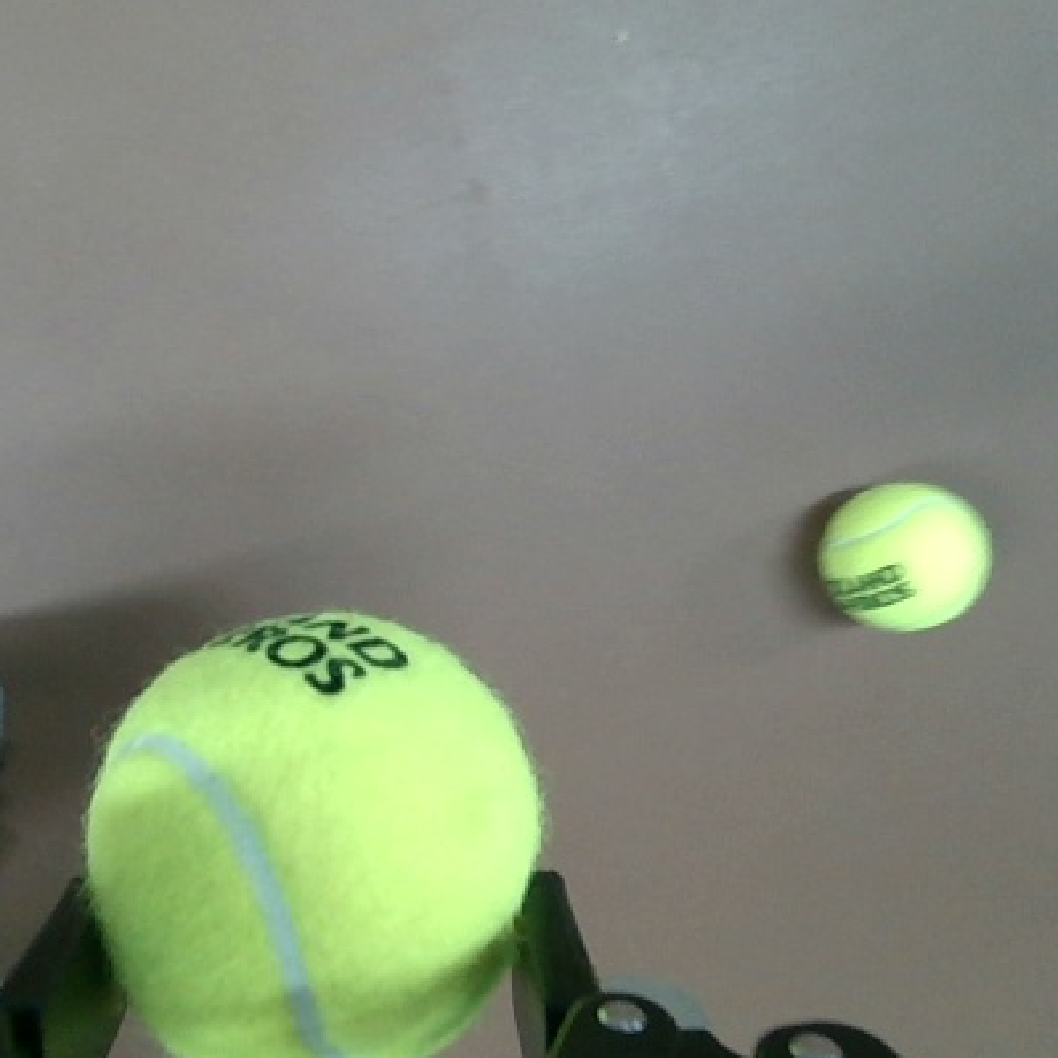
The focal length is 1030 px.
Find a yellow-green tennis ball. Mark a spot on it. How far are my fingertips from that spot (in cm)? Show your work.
Where the fingertips would meet: at (315, 916), depth: about 16.4 cm
Yellow-green tennis ball: at (314, 810), depth: about 12.9 cm
Ahead = object depth - fingertip depth = 12.9 - 16.4 = -3.5 cm
Right of the fingertips: about 0.2 cm
Down from the fingertips: about -2.6 cm
Total distance = sqrt(ahead^2 + right^2 + down^2) = sqrt((-3.5)^2 + 0.2^2 + (-2.6)^2) = 4.4 cm
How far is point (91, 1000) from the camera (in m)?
0.138
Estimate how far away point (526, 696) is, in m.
0.509
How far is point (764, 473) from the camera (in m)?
0.489
